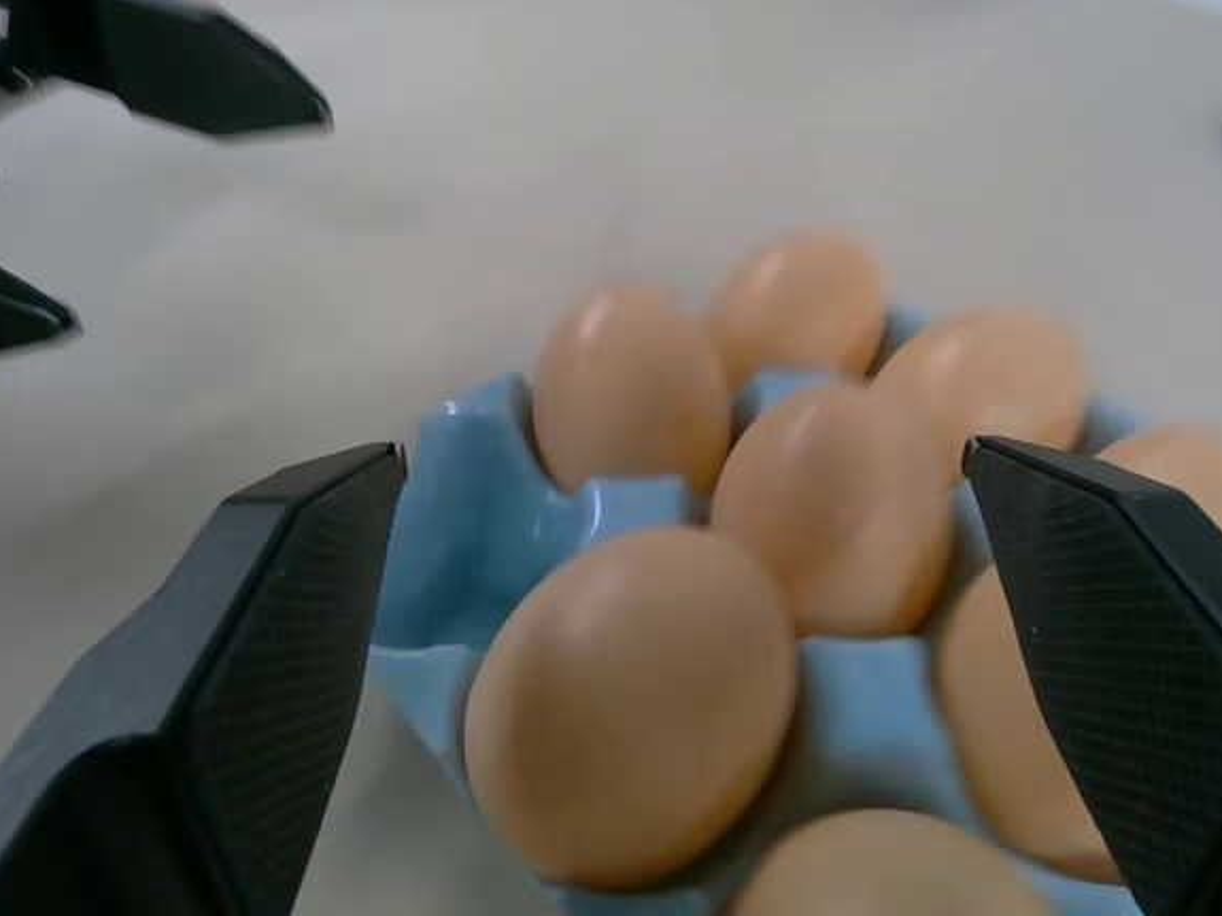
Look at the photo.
Q: The egg width, in centimeters?
A: 5.2 centimetres
